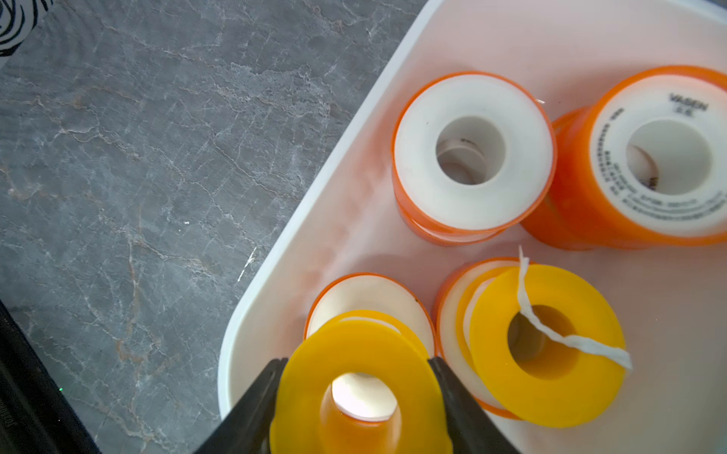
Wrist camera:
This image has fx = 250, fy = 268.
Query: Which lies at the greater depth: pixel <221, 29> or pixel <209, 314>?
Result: pixel <221, 29>
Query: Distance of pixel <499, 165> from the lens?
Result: around 11.4 centimetres
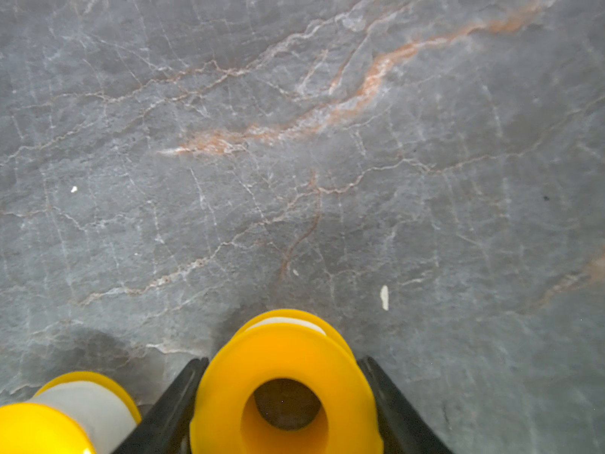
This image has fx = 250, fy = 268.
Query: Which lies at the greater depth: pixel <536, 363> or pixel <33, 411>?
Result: pixel <536, 363>
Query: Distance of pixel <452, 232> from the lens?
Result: around 10.9 centimetres
